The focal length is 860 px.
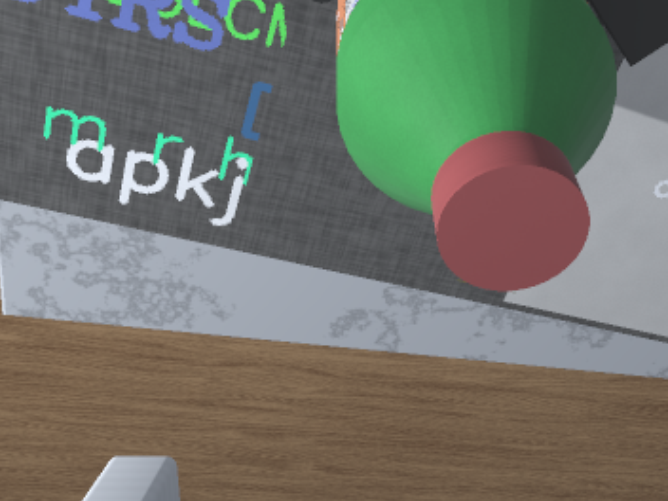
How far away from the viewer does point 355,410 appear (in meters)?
1.77

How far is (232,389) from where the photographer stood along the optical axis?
5.684ft

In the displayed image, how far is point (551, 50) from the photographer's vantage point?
18.2 cm

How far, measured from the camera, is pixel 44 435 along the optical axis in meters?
1.81

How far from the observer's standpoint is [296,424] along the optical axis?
1.79 m

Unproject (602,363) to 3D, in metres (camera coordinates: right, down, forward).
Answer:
(0.138, 0.058, 0.432)

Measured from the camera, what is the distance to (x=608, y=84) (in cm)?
19.8

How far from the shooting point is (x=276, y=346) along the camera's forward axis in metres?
1.66

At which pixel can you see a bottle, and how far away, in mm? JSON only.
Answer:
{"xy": [469, 65], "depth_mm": 178}

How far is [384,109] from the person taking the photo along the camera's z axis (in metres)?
0.19
